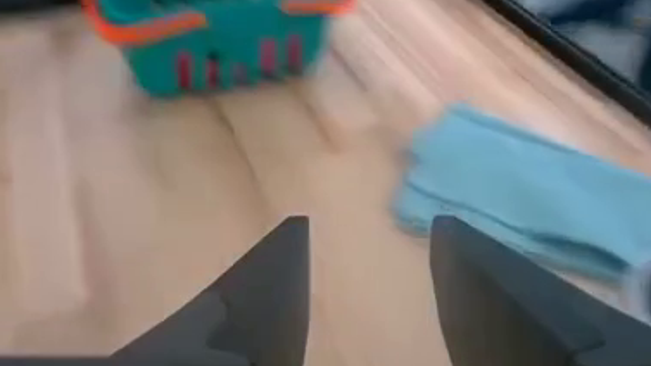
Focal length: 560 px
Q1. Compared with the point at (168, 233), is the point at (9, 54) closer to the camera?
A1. no

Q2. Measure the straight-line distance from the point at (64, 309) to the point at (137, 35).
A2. 21.5 cm

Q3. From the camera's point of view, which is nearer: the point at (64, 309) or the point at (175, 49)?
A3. the point at (64, 309)

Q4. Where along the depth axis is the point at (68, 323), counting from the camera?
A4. 35.8 cm

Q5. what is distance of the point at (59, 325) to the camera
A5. 35.7 cm

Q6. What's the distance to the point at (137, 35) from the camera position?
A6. 44.1 cm

